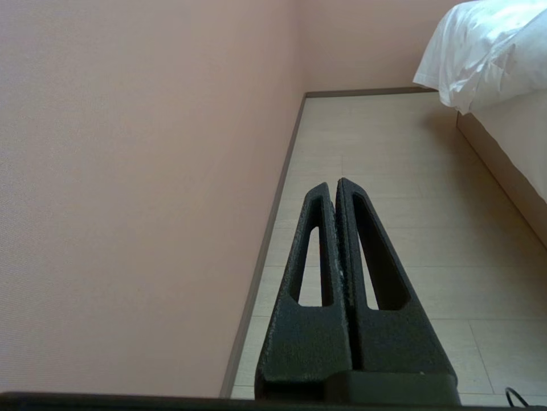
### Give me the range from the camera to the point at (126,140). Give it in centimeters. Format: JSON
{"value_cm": 48.5}

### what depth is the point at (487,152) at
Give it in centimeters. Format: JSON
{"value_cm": 152.2}

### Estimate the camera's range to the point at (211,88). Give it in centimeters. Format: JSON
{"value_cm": 79.3}

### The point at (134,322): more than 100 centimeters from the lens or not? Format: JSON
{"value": false}

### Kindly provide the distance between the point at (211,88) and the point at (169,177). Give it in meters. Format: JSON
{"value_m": 0.283}

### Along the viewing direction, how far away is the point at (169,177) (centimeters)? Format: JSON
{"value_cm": 59.7}

